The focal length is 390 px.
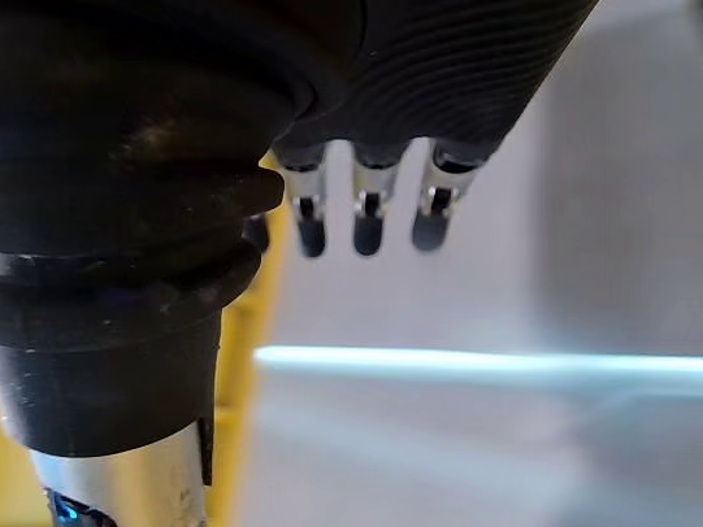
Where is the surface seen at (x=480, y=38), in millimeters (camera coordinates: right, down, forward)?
(20, -35, 66)

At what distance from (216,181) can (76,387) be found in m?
0.034

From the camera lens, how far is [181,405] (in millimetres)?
59

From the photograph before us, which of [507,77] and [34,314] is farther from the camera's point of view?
[507,77]

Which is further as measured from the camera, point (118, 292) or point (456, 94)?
point (456, 94)

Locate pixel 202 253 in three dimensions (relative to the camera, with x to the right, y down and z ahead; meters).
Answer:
(-0.022, -0.001, 0.056)

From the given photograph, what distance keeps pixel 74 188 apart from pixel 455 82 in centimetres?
6.4

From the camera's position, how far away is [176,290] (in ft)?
0.166

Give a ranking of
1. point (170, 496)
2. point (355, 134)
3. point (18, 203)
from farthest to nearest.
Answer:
point (355, 134) → point (170, 496) → point (18, 203)

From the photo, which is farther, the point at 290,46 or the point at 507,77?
the point at 507,77

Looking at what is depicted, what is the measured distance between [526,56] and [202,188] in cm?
5.8

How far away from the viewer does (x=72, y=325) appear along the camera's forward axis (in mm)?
43

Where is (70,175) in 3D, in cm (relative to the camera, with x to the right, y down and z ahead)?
(-3.0, -0.9, 4.0)

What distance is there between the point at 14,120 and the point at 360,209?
118 millimetres

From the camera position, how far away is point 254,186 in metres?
0.060

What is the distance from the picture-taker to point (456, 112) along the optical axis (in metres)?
0.083

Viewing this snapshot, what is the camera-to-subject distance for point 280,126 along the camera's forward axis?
0.062 meters

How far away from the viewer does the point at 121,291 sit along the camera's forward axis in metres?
0.046

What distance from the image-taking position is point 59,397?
1.88 inches

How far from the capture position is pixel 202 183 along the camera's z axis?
0.169 ft

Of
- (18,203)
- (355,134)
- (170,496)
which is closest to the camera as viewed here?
(18,203)

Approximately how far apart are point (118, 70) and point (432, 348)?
904mm

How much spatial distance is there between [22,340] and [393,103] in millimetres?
72
